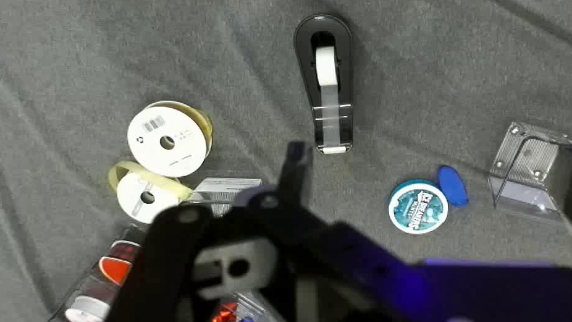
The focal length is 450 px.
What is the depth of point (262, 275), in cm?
11.6
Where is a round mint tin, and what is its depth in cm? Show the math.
Pixel: (419, 206)
Opposite edges: (388, 207), (448, 207)
Apparent size = 448 - 388 = 60 px
True size ≈ 8.0 cm
Distance = focal length * true size / apparent size = 450 * 8.0 / 60 = 60.0 cm
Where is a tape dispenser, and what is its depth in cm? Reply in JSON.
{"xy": [328, 85], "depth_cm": 51.0}
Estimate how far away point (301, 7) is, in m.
0.523
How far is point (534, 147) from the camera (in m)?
0.583
